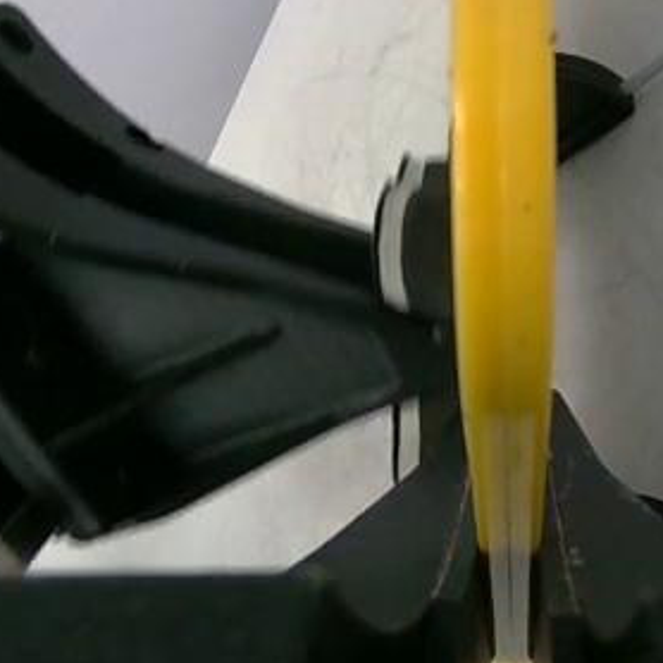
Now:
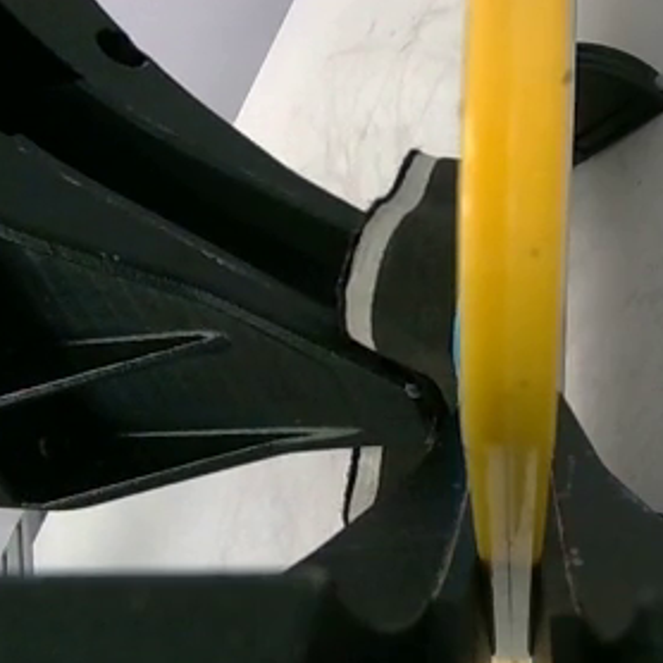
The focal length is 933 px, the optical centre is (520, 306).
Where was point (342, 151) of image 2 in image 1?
[315, 173]
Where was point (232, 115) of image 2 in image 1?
[198, 148]
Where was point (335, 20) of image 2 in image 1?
[301, 50]
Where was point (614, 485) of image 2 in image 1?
on the gripper
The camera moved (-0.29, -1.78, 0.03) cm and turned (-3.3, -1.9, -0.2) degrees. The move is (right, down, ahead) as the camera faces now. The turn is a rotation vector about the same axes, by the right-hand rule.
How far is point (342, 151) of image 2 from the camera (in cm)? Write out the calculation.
Match in image 1: (315, 173)
Lens distortion: small
Corrected for the turn = (315, 173) rotated by (3.3, 1.9, 0.2) degrees = (346, 118)
Parallax in y = 118 - 151 = -33 px
Pixels from centre = 118 - 306 = -188 px
Depth = (focal length * move down - pixels from centre * move ahead) / parallax = (933 * (-1.78) - (-188) * 0.03) / (-33) = (-1660.74 - (-5.64)) / (-33) = -1655.1 / (-33) = 50.2 cm
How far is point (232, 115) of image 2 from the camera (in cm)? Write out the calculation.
Match in image 1: (198, 148)
Lens distortion: small
Corrected for the turn = (198, 148) rotated by (3.3, 1.9, 0.2) degrees = (229, 93)
Parallax in y = 93 - 115 = -22 px
Pixels from centre = 93 - 306 = -213 px
Depth = (focal length * move down - pixels from centre * move ahead) / parallax = (933 * (-1.78) - (-213) * 0.03) / (-22) = (-1660.74 - (-6.39)) / (-22) = -1654.35 / (-22) = 75.2 cm
